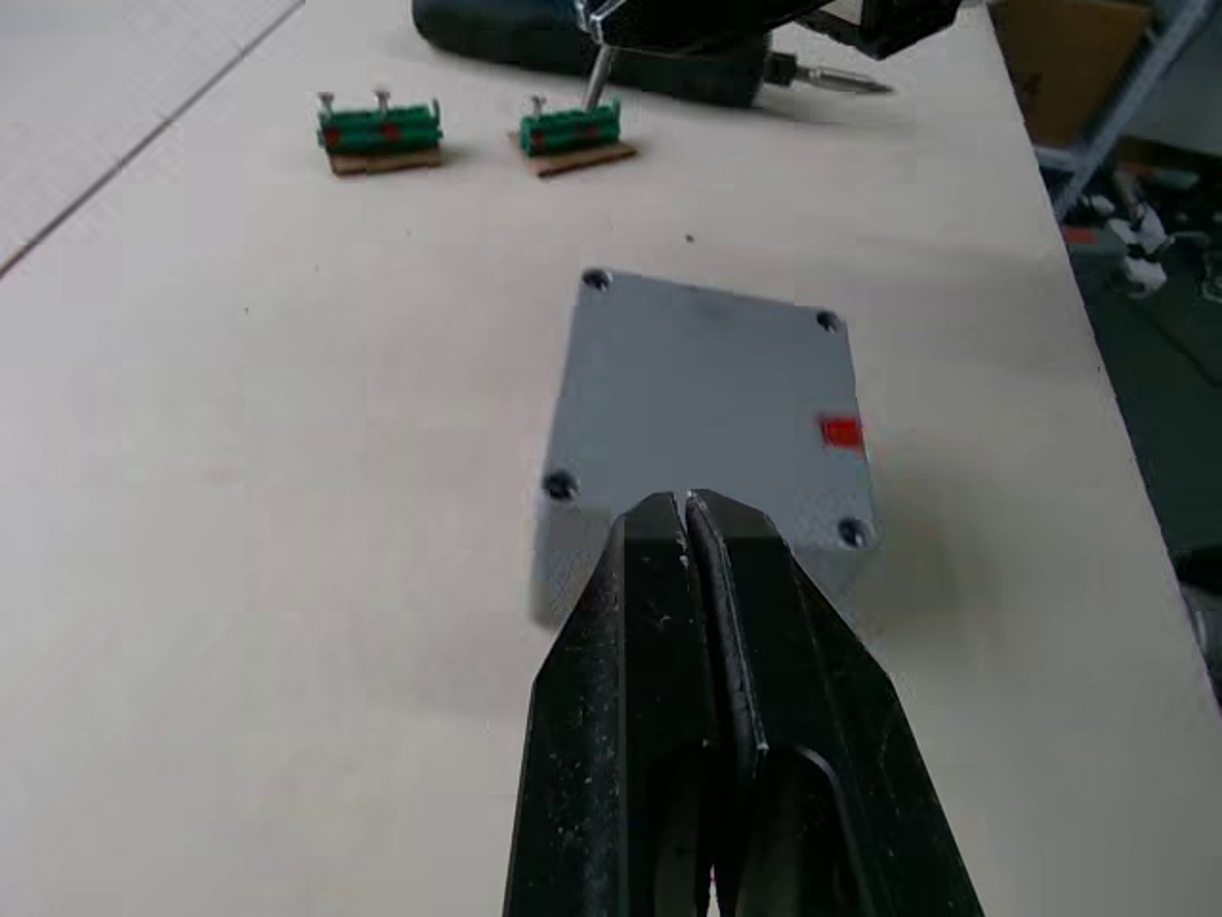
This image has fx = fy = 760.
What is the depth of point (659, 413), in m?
0.168
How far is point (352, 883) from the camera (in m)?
0.151
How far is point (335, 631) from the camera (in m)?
0.183
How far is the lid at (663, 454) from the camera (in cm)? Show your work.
Physical size ≈ 7.1 cm
Endpoints: (547, 444), (869, 474)
Size in pixels = √((869 − 547)² + (474 − 444)²) = 323 px
Distance from the camera = focal length × physical size / size in pixels = 760 × 7.1 / 323 = 16.7 cm
